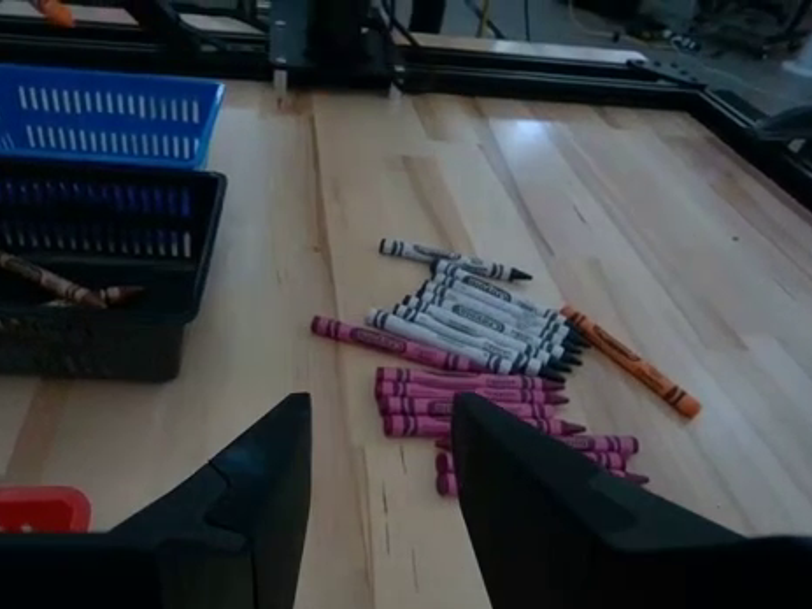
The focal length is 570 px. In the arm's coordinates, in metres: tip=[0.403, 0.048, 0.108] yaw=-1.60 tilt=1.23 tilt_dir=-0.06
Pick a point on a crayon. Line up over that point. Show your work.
Crayon: pixel (633, 365)
Spot straight below the gripper: below the image
Offset right in the image ≈ 0.157 m
Offset up in the image ≈ 0.135 m
Image right, in the arm's axes = (cos(yaw), sin(yaw)) = (cos(-1.60), sin(-1.60)) = (-0.029, -1.000)
Image up, in the arm's axes = (-sin(yaw), cos(yaw)) = (1.000, -0.029)
Move = offset right * image right + offset up * image up = 0.157 * (-0.029, -1.000) + 0.135 * (1.000, -0.029) = (0.130, -0.161) m
Goal = tip + move = (0.403, 0.048) + (0.130, -0.161) = (0.533, -0.113) m
Distance to move = sqrt(0.130^2 + (-0.161)^2) = 0.207 m
Lined up before moving (within 0.02 m)? 0.207 >= 0.02, so no
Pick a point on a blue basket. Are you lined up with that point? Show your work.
Blue basket: pixel (27, 111)
Spot straight below the gripper: below the image
Offset right in the image ≈ -0.203 m
Offset up in the image ≈ 0.300 m
Image right, in the arm's axes = (cos(yaw), sin(yaw)) = (cos(-1.60), sin(-1.60)) = (-0.029, -1.000)
Image up, in the arm's axes = (-sin(yaw), cos(yaw)) = (1.000, -0.029)
Move = offset right * image right + offset up * image up = -0.203 * (-0.029, -1.000) + 0.300 * (1.000, -0.029) = (0.306, 0.194) m
Goal = tip + move = (0.403, 0.048) + (0.306, 0.194) = (0.709, 0.242) m
Distance to move = sqrt(0.306^2 + 0.194^2) = 0.362 m
Lined up (within 0.02 m)? 0.362 >= 0.02, so no
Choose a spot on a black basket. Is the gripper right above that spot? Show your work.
Black basket: pixel (116, 225)
Spot straight below the gripper: below the image
Offset right in the image ≈ -0.116 m
Offset up in the image ≈ 0.191 m
Image right, in the arm's axes = (cos(yaw), sin(yaw)) = (cos(-1.60), sin(-1.60)) = (-0.029, -1.000)
Image up, in the arm's axes = (-sin(yaw), cos(yaw)) = (1.000, -0.029)
Move = offset right * image right + offset up * image up = -0.116 * (-0.029, -1.000) + 0.191 * (1.000, -0.029) = (0.194, 0.110) m
Goal = tip + move = (0.403, 0.048) + (0.194, 0.110) = (0.597, 0.158) m
Distance to move = sqrt(0.194^2 + 0.110^2) = 0.223 m
Lined up (within 0.02 m)? 0.223 >= 0.02, so no
